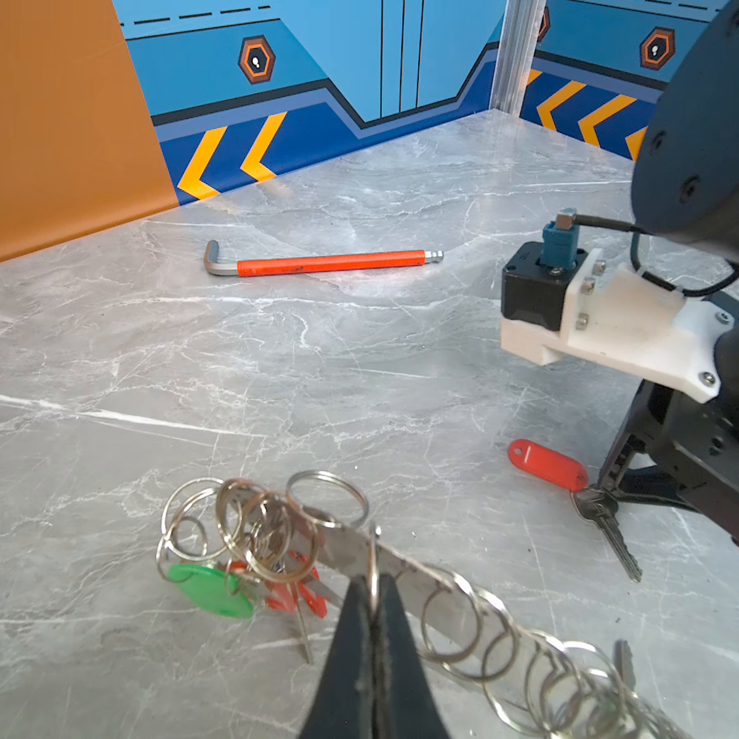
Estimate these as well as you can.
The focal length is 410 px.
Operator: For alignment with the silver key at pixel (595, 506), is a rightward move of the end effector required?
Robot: Yes
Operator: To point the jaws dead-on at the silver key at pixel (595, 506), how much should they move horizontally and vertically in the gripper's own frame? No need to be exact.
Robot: Right: 13 centimeters, down: 9 centimeters
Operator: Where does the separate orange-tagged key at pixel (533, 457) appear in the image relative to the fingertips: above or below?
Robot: Above
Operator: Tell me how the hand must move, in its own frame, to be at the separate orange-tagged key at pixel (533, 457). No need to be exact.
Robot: Right: 11 centimeters, down: 8 centimeters, forward: 15 centimeters
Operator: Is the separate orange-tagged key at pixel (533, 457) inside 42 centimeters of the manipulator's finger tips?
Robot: Yes
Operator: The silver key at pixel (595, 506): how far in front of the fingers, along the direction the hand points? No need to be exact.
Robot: Approximately 12 centimeters
